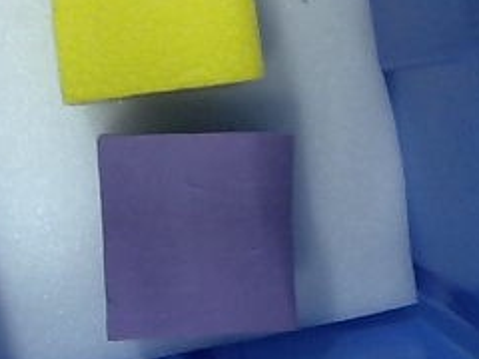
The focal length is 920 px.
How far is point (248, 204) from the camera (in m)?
0.274
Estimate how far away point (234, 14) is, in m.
0.260
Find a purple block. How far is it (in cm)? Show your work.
Pixel: (196, 204)
Edges: (195, 133), (200, 337)
Span in the image = √((200 - 195)² + (337 - 133)²) = 204 px
Real span ≈ 6.1 cm
Depth = focal length · real span / span in the image = 920 · 6.1 / 204 = 27.5 cm
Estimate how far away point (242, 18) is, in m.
0.261
